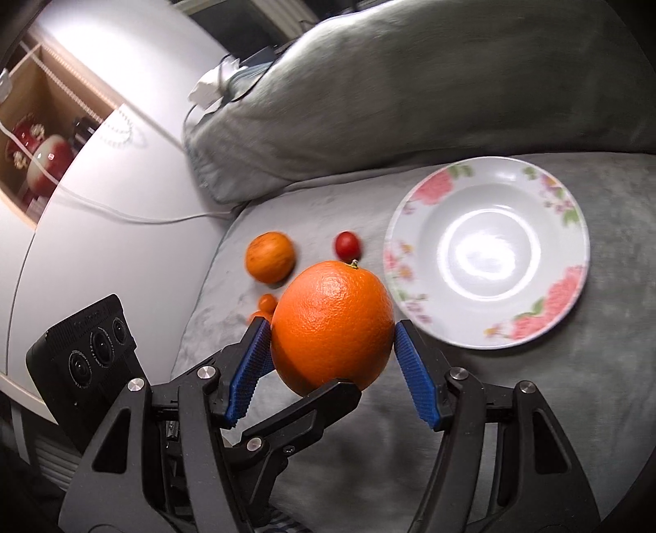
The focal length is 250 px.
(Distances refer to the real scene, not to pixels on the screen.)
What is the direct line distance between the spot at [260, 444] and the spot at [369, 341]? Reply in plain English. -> The distance separating the spot at [260, 444] and the spot at [369, 341] is roughly 6.2 cm.
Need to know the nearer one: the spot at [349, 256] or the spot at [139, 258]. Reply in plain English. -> Of the two, the spot at [349, 256] and the spot at [139, 258], the one nearest the camera is the spot at [349, 256].
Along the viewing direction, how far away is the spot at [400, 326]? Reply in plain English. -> The picture puts the spot at [400, 326] at a depth of 11.1 cm.
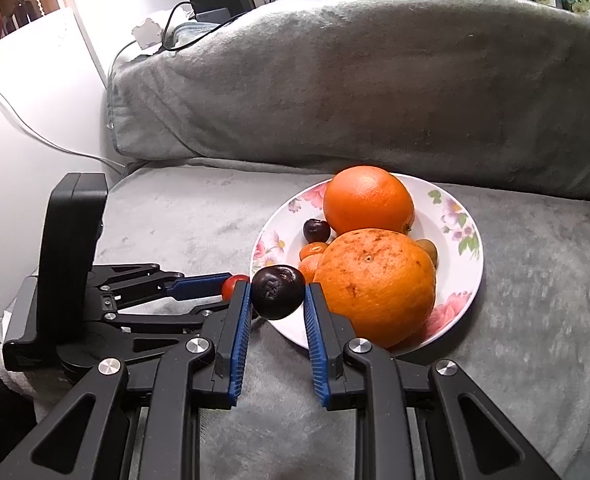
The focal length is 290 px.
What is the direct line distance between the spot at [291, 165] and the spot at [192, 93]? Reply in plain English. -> The distance separating the spot at [291, 165] and the spot at [192, 93] is roughly 16.8 cm.
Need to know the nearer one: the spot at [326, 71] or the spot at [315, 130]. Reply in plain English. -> Of the two, the spot at [326, 71] and the spot at [315, 130], the one nearest the camera is the spot at [326, 71].
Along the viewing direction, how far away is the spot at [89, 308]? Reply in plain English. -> The picture puts the spot at [89, 308] at a depth of 14.1 cm.
